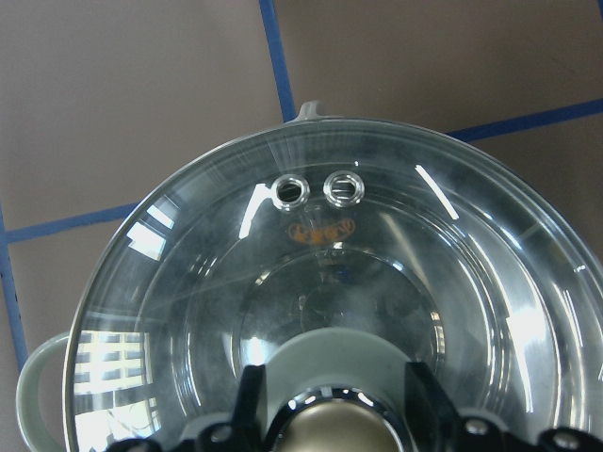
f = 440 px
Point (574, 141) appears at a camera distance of 12.2 inches.
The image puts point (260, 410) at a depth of 5.1 inches.
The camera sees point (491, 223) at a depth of 7.8 inches.
